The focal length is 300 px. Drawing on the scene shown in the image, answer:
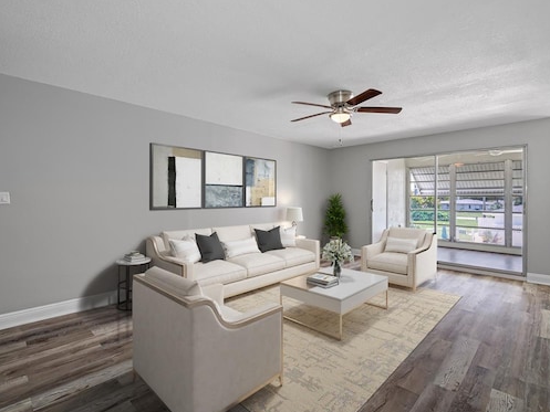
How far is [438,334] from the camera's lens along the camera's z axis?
10.3ft

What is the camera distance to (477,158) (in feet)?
20.6

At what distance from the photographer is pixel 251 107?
4.12 meters

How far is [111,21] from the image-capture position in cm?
208

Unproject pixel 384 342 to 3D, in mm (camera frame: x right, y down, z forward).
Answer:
(1039, 1302, 2923)

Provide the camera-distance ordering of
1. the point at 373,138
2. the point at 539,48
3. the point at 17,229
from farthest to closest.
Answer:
the point at 373,138 → the point at 17,229 → the point at 539,48

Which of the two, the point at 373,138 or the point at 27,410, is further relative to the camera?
the point at 373,138

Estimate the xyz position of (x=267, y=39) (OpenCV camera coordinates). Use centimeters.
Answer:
(-6, -134, 233)

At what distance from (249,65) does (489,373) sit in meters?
3.32

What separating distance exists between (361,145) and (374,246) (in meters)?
2.94

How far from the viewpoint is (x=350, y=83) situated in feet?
10.6

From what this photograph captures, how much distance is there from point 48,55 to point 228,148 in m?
2.93

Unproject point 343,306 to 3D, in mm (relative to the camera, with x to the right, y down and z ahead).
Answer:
(659, 969, 2942)

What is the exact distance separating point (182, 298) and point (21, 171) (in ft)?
9.02

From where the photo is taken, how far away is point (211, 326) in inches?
68.4

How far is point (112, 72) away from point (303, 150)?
4.55 meters

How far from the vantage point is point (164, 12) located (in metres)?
1.98

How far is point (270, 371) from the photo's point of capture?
2123mm

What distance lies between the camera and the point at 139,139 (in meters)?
4.06

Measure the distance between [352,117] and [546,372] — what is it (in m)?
3.58

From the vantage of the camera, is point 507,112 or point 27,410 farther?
point 507,112

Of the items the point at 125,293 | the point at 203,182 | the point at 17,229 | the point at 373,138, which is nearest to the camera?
the point at 17,229

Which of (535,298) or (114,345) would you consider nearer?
(114,345)
